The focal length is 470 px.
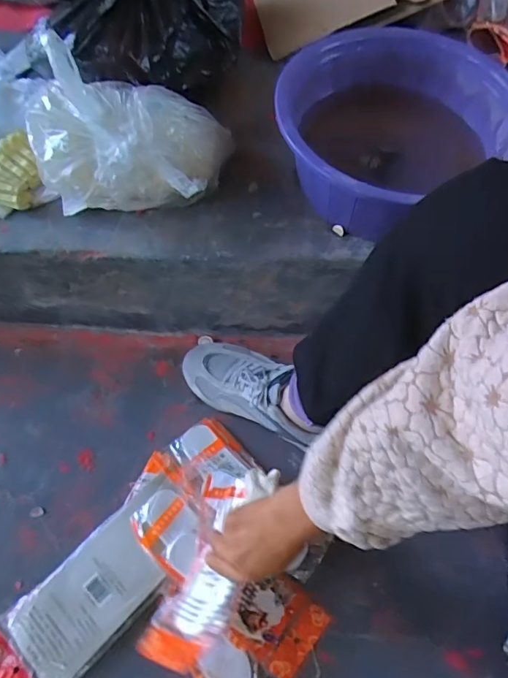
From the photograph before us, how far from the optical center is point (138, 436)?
63.9cm

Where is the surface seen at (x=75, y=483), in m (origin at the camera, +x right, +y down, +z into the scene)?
(-0.232, 0.188, 0.603)

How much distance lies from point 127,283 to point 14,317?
207mm

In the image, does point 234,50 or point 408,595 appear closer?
point 408,595

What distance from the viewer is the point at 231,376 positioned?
60.9cm

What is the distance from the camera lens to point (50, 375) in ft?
2.181

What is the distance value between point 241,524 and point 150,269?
0.314m

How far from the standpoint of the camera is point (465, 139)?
0.610 m

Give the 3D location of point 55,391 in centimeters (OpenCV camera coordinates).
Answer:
(-27.8, 7.5, 65.3)

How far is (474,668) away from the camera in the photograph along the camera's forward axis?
52.4 cm

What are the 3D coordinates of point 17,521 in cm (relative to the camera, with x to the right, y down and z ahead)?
(-29.7, 23.0, 58.1)

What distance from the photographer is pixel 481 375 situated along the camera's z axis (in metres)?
0.226

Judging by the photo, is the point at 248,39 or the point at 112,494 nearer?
the point at 112,494

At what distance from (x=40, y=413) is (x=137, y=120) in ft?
1.307

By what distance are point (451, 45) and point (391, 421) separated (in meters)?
0.560

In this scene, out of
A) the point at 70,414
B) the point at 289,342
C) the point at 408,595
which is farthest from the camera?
the point at 289,342

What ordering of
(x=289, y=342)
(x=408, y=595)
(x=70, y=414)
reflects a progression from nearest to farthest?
1. (x=408, y=595)
2. (x=70, y=414)
3. (x=289, y=342)

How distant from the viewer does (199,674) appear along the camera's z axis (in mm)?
511

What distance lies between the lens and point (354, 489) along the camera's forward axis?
307mm

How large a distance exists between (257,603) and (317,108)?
0.617m

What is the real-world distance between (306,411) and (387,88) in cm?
42.7

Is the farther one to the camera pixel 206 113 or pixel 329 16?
pixel 329 16

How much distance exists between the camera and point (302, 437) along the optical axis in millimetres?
585
